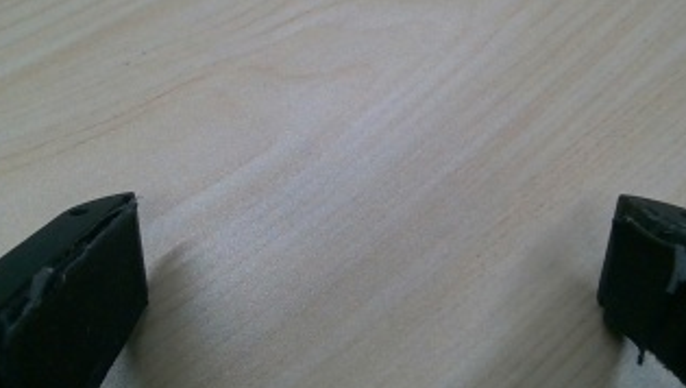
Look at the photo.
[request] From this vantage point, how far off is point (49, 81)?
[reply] About 12.2cm
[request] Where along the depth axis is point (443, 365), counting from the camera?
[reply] About 9.5cm
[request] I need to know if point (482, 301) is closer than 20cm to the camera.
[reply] Yep
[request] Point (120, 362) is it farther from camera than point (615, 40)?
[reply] Nope
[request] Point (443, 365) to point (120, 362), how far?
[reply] About 6.5cm
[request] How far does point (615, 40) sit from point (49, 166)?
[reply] About 15.2cm
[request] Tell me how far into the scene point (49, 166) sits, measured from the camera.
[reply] About 11.1cm
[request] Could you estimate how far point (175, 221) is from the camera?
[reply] About 10.6cm
